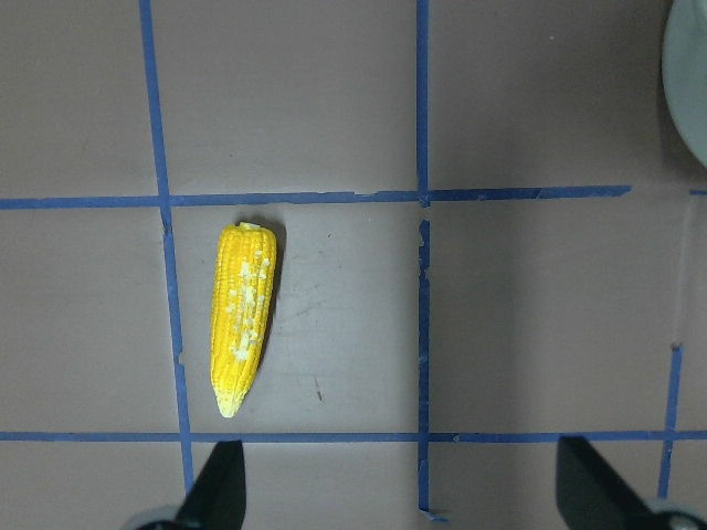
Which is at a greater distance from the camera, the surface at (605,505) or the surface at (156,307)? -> the surface at (156,307)
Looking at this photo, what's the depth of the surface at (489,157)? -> approximately 17.7 inches
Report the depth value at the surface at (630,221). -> approximately 18.0 inches
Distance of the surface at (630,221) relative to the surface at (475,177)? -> approximately 5.7 inches
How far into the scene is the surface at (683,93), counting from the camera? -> approximately 16.4 inches
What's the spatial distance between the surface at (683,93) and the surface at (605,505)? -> approximately 16.3 inches
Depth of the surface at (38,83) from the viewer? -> approximately 17.6 inches
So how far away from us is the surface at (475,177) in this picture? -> approximately 17.8 inches
